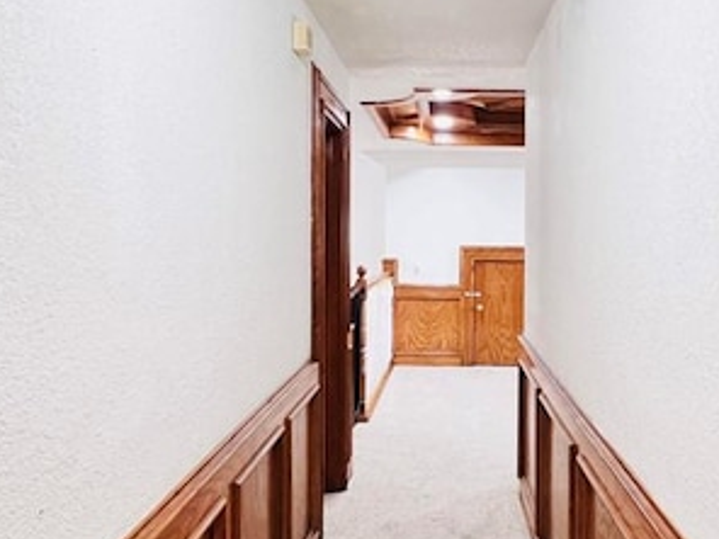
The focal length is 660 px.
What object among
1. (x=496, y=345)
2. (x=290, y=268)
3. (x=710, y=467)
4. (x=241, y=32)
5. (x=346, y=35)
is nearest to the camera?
(x=710, y=467)

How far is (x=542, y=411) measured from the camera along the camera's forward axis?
273cm

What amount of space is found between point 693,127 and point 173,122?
1.00 meters

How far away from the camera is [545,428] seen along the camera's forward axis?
270cm

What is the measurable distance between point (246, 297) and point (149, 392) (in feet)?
2.13

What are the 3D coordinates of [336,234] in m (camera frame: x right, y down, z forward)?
(-0.10, -0.19, 3.47)

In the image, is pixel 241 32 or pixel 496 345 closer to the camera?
pixel 241 32

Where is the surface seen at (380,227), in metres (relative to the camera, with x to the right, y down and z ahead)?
(0.26, -0.45, 6.82)

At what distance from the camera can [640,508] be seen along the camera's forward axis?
4.25 feet

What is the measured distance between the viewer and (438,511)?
336 cm

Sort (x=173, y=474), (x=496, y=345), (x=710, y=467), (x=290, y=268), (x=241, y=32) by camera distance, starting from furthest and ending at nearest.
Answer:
(x=496, y=345) > (x=290, y=268) > (x=241, y=32) > (x=173, y=474) > (x=710, y=467)

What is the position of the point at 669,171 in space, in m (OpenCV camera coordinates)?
(0.59, -0.19, 1.18)

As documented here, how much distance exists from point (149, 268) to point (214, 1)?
2.34 ft

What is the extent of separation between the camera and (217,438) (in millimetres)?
1696

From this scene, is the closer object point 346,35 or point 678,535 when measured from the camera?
point 678,535

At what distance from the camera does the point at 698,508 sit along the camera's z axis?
104 cm

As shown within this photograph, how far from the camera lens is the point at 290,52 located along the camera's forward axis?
2.35m

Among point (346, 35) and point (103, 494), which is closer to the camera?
point (103, 494)

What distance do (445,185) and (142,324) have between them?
6439 millimetres

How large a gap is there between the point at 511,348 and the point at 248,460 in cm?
554

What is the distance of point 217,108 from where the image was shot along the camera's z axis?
1638 millimetres

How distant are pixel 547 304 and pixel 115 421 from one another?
6.19 ft

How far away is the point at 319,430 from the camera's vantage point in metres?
2.99
